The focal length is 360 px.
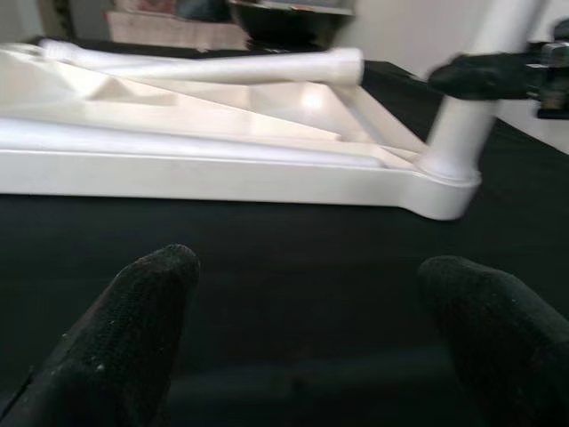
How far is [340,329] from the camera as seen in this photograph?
0.20 meters

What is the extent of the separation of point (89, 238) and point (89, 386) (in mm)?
209

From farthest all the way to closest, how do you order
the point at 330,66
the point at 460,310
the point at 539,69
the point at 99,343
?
the point at 330,66, the point at 539,69, the point at 460,310, the point at 99,343

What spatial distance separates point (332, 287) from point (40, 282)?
0.565ft

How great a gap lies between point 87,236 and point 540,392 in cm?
25.1

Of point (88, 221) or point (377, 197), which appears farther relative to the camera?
point (377, 197)

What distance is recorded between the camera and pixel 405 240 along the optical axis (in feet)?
0.93

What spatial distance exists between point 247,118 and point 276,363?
236 mm

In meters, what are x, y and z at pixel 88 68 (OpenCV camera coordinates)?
(-0.255, -0.191, 0.462)

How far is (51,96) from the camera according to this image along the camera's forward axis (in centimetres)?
39.0

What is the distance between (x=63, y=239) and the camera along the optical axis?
0.23 metres

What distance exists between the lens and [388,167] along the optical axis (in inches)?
11.71

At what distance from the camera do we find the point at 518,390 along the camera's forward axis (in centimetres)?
6.6

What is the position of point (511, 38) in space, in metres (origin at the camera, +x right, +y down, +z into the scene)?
(0.142, -0.112, 0.225)

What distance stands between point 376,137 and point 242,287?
272 millimetres

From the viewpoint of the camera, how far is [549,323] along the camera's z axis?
64mm

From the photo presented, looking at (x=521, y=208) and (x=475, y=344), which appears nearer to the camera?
(x=475, y=344)

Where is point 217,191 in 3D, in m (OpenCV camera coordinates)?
(-0.054, -0.019, 0.282)

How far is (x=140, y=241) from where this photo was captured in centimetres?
24.2

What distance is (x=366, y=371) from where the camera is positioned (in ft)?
0.61

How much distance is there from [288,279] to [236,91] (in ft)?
0.97

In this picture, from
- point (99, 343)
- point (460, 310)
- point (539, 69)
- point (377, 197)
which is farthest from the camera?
point (377, 197)

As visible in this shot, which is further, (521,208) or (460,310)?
(521,208)
